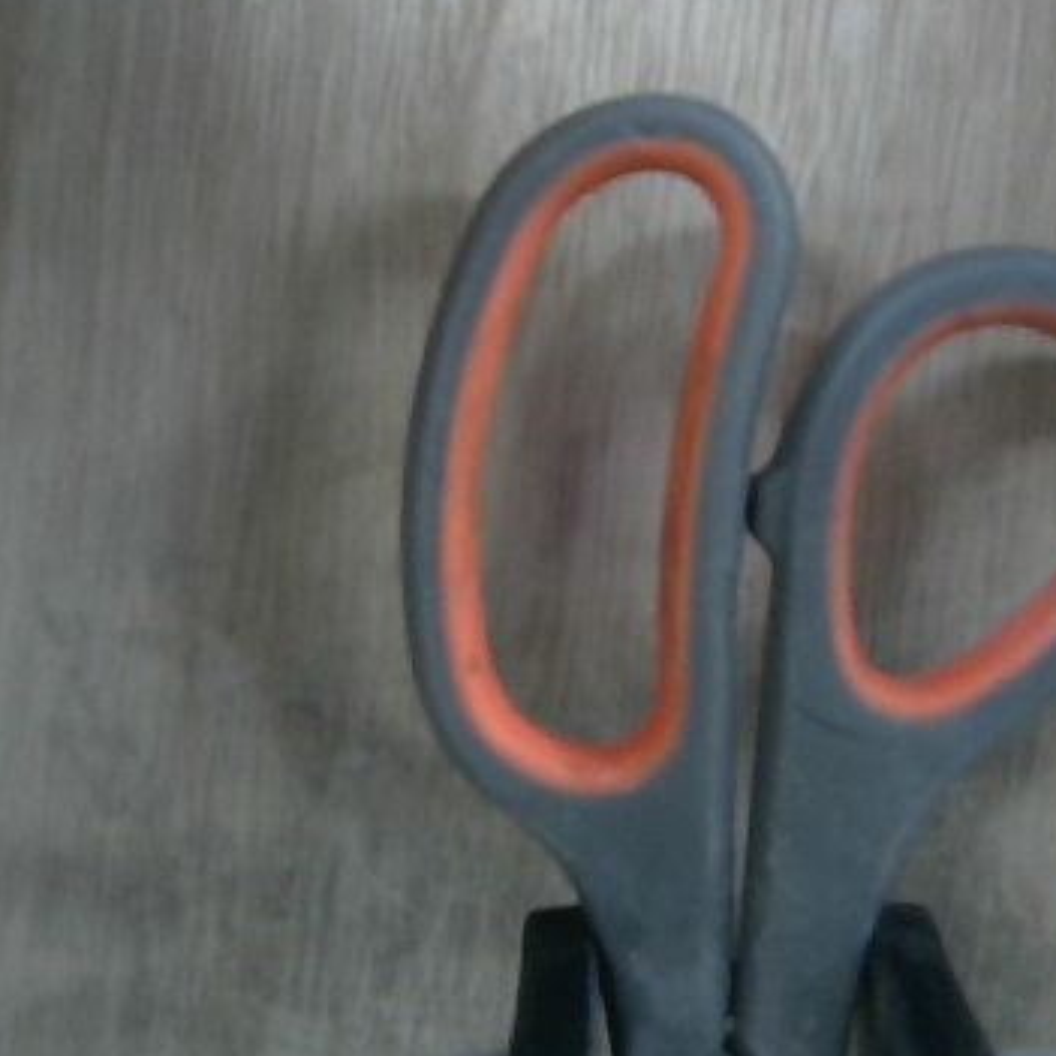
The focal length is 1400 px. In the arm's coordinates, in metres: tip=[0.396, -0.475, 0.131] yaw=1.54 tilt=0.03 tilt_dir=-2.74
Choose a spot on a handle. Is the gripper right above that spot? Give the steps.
Handle: pixel (633, 813)
Spot straight below the gripper: (727, 998)
Gap right in the picture: about -0.010 m
Gap up in the picture: about 0.029 m
Picture right, in the arm's axes = (cos(yaw), sin(yaw)) = (cos(1.54), sin(1.54)) = (0.031, 1.000)
Picture up, in the arm's axes = (-sin(yaw), cos(yaw)) = (-1.000, 0.031)
Move = gap right * picture right + gap up * picture up = -0.010 * (0.031, 1.000) + 0.029 * (-1.000, 0.031) = (-0.029, -0.009) m
Target = tip + move = (0.396, -0.475) + (-0.029, -0.009) = (0.367, -0.484) m
Length of the move = sqrt((-0.029)^2 + (-0.009)^2) = 0.030 m
Lined up (within 0.02 m)? 0.030 >= 0.02, so no
